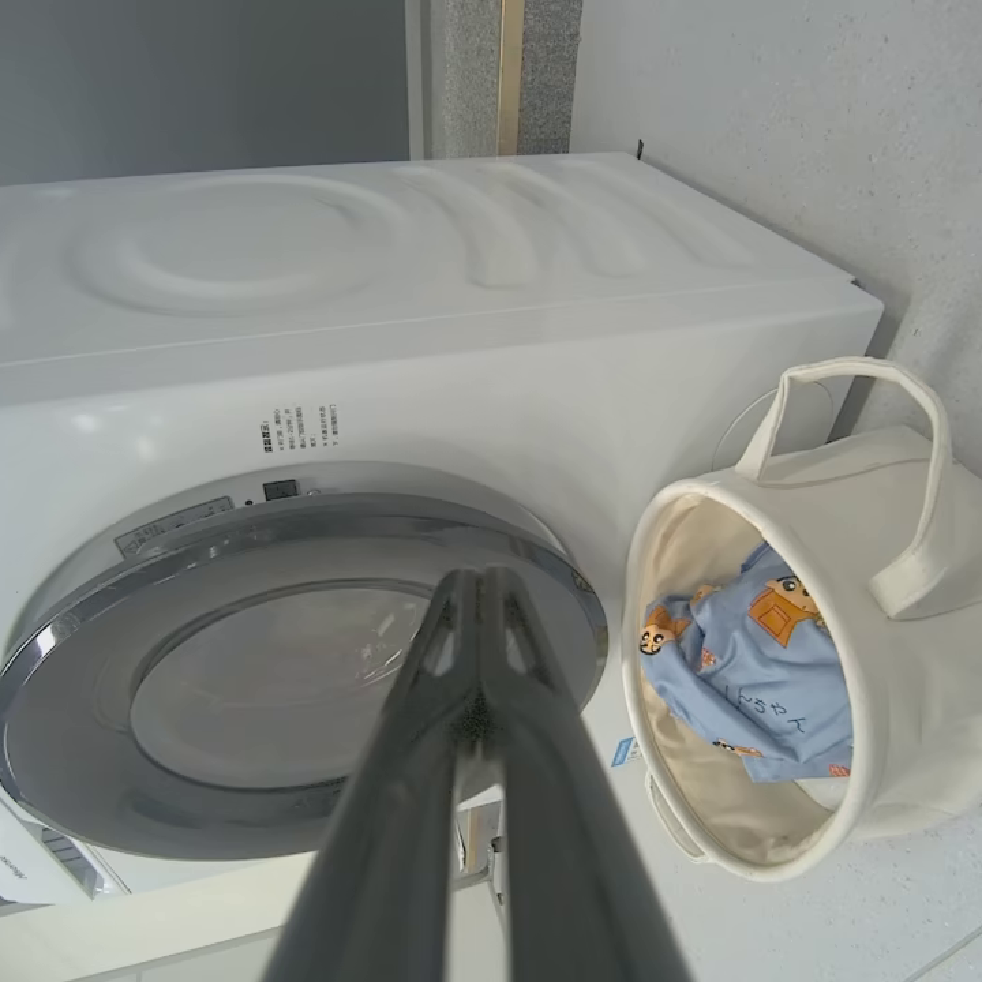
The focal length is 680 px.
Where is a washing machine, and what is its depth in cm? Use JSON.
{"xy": [70, 461], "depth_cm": 41.4}
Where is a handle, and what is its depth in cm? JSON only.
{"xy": [906, 581], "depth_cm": 35.7}
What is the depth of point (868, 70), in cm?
54.5
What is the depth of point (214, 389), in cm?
41.3
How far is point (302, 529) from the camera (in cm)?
43.2
